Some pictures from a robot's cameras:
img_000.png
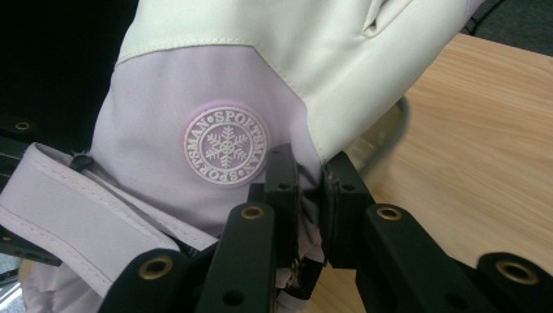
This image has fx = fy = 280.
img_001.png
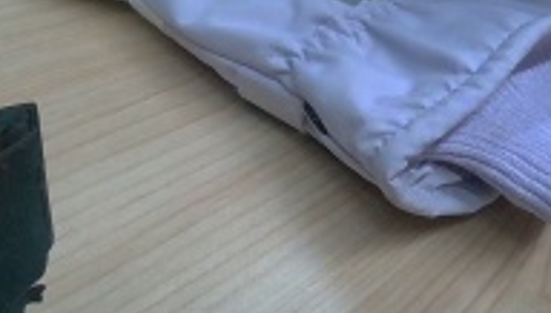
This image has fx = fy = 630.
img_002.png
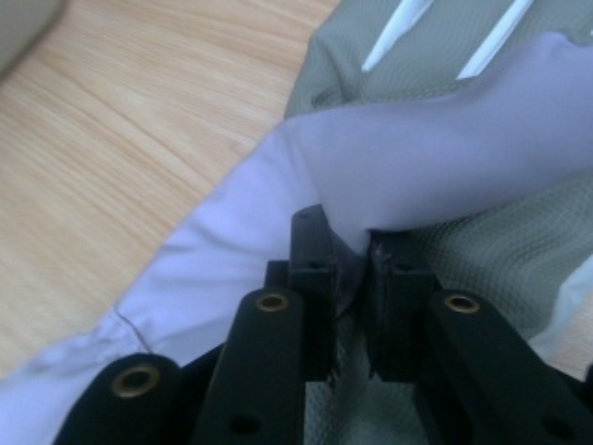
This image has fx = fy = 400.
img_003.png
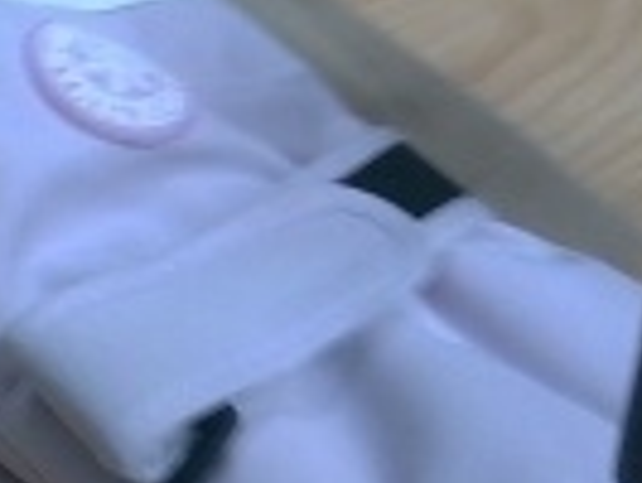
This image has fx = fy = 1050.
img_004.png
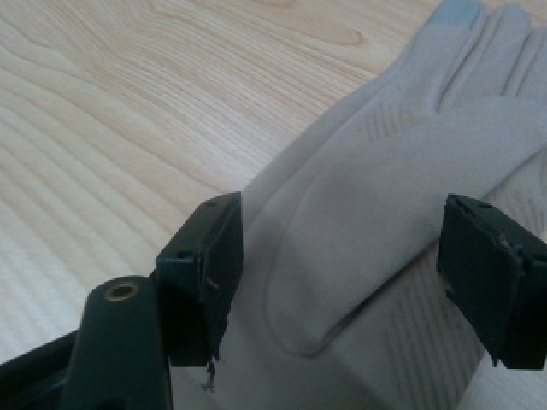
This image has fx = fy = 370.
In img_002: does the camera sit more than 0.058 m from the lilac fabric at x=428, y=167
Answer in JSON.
{"value": true}
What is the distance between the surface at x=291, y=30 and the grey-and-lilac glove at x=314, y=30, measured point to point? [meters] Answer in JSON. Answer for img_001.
{"value_m": 0.008}
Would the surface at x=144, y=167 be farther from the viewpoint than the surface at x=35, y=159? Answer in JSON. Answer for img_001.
{"value": true}
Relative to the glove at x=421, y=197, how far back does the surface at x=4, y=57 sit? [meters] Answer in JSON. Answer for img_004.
{"value_m": 0.081}
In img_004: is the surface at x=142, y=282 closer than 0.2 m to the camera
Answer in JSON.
{"value": true}
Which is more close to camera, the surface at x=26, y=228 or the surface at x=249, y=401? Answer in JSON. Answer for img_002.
{"value": "surface at x=249, y=401"}
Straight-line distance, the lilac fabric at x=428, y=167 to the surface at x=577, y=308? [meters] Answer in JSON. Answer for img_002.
{"value_m": 0.059}
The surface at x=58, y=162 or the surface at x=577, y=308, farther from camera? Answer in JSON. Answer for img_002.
{"value": "surface at x=58, y=162"}
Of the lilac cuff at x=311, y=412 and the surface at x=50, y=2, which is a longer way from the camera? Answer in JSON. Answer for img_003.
{"value": "surface at x=50, y=2"}
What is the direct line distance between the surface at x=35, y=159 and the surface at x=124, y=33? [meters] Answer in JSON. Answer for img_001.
{"value_m": 0.164}
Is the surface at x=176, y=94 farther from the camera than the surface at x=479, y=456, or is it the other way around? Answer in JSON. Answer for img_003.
{"value": "surface at x=176, y=94"}
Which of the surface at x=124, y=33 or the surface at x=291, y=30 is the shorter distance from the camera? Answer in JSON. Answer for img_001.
{"value": "surface at x=291, y=30"}
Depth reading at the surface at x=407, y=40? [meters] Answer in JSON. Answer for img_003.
{"value_m": 0.353}
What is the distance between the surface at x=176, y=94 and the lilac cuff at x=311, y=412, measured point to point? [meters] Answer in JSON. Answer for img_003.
{"value_m": 0.061}
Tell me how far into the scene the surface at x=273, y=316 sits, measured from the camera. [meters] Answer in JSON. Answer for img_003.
{"value_m": 0.151}
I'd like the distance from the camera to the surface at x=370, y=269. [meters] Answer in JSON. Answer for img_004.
{"value_m": 0.091}
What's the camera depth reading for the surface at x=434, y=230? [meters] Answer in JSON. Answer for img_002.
{"value_m": 0.104}
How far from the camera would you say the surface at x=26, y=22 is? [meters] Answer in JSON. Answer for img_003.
{"value_m": 0.174}
